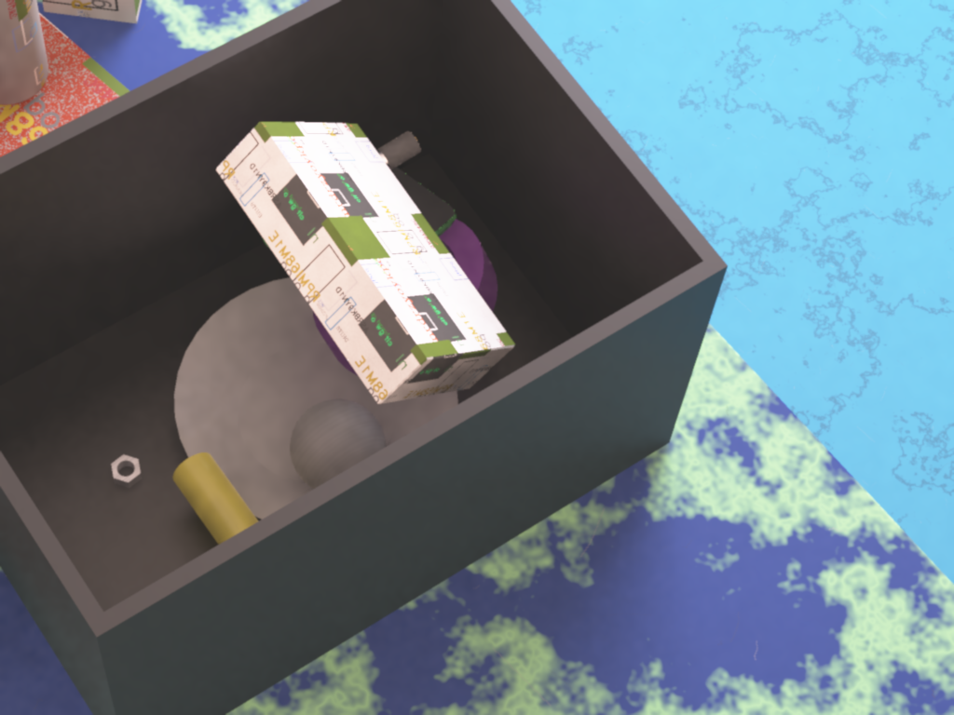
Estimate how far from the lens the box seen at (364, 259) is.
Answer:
3.9 ft.
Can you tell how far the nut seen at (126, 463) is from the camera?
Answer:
4.4 ft.
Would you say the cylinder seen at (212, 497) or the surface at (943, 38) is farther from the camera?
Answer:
The surface at (943, 38).
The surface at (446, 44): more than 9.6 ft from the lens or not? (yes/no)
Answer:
No.
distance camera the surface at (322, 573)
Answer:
3.9 ft.
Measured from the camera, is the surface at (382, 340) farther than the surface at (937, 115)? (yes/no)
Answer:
No.
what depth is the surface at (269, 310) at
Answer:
4.5 ft.
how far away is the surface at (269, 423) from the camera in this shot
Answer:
4.5 ft.
